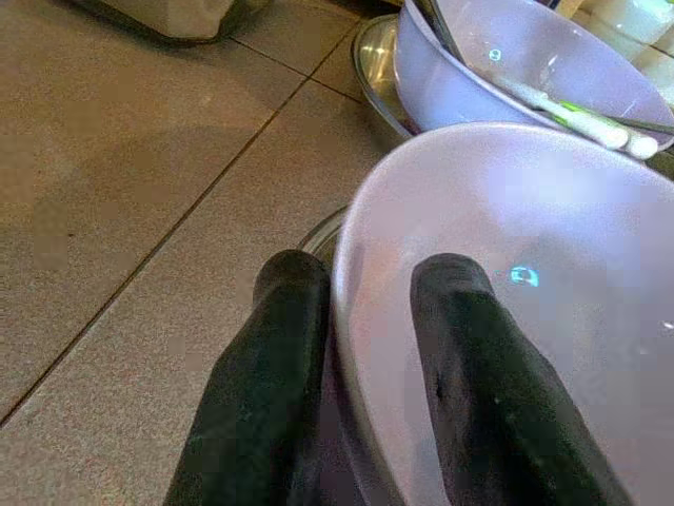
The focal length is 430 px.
Give me the depth of point (x=220, y=142). Report lengths in cm. Leave out the unit.
20
Camera distance of point (x=532, y=181), in cm? Leave out the unit.
15
What distance is point (x=37, y=481) from the camera at, in cm? Leave out the unit.
11
Distance of point (x=242, y=295) from camera < 32 cm? Write 1 for yes and 0 for no.
1
Which sits further from the lens, point (x=156, y=364) or point (x=300, y=19)?
point (x=300, y=19)
Give the depth of point (x=464, y=102) relative to the camera. Report lengths in cm. Leave out the unit.
17
Measure point (x=464, y=102) to point (x=220, y=142), straight line. Report lengths in cm. Leave out the unit.
11
